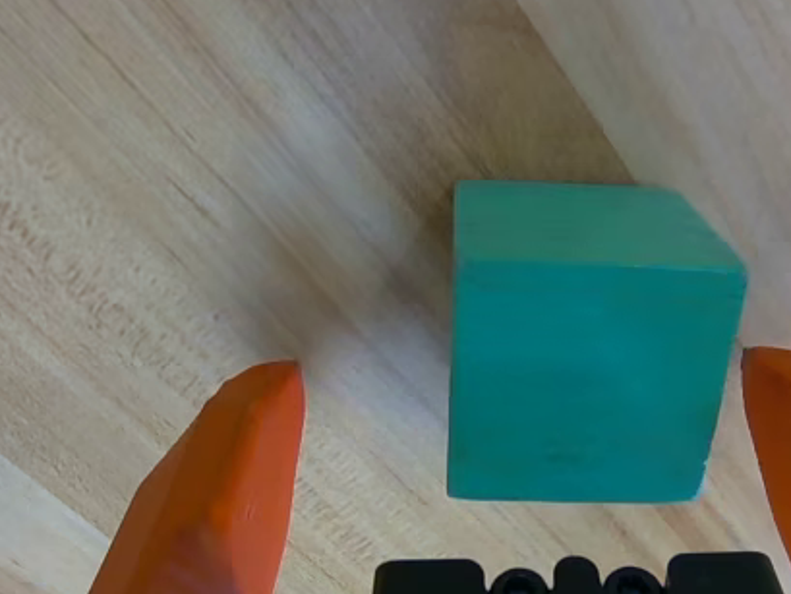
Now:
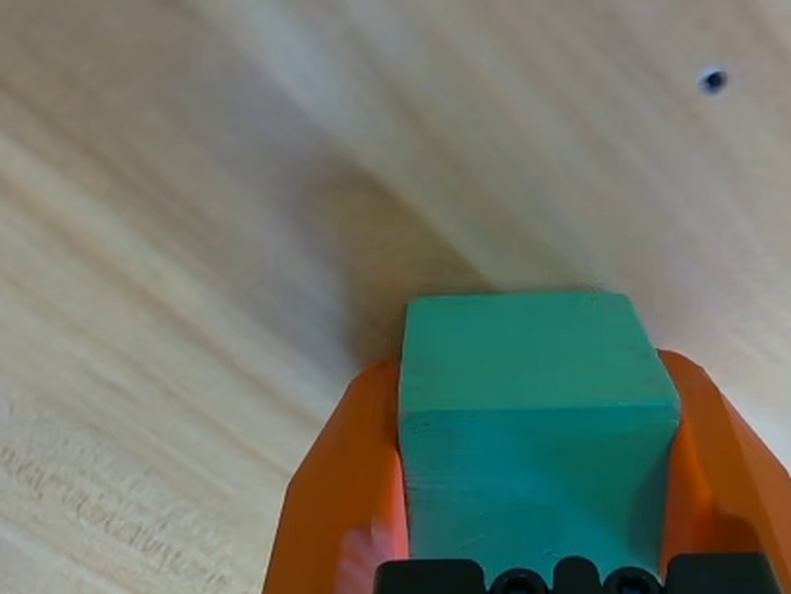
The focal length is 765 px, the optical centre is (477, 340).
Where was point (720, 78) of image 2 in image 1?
out of view
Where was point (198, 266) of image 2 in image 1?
[321, 86]
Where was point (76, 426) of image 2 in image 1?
[153, 251]
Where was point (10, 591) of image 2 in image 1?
[43, 430]
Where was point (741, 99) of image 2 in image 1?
out of view
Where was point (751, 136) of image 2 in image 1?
out of view
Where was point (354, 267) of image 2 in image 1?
[484, 115]
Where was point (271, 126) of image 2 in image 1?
out of view
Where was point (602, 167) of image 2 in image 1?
[758, 44]
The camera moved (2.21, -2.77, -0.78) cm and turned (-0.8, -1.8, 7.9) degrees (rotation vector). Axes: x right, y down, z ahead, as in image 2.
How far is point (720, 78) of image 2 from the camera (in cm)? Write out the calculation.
In image 1: out of view, so can't triangulate
Depth by eye ≈ 12.8 cm
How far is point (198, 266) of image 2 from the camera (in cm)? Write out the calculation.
In image 1: (321, 86)
Lens distortion: small
Without the rotation = (321, 86) rotated by (0.8, 1.8, -7.9) degrees = (311, 98)
Shift in y = 98 − 266 = -168 px
Pixels from centre = 98 − 340 = -242 px
Depth = (focal length × move down − pixels from centre × move ahead) / shift = (765 × (-2.77) − (-242) × (-0.78)) / (-168) = (-2119.05 − 188.76) / (-168) = -2307.81 / (-168) = 13.7 cm
